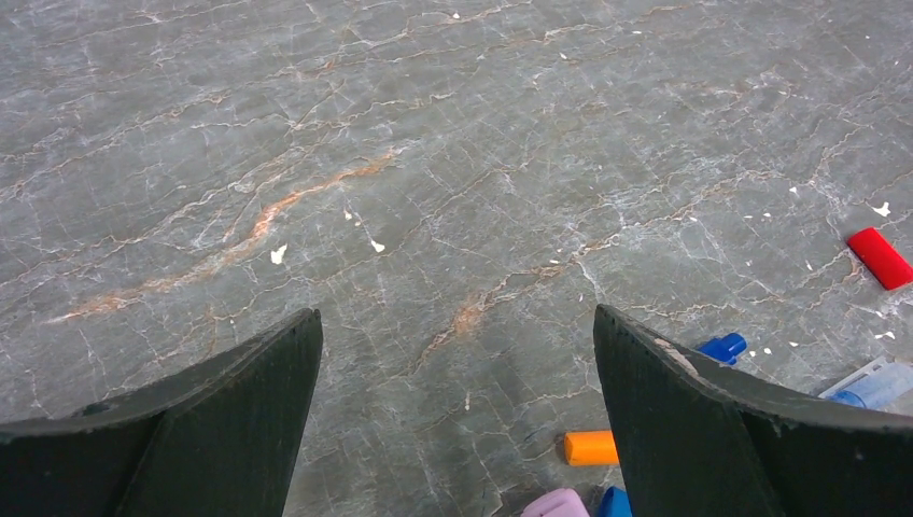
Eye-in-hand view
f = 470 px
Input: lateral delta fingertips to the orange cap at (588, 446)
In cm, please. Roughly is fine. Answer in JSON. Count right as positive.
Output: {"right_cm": 5}
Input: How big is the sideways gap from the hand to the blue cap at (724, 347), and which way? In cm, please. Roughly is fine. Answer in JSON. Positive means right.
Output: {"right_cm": 11}
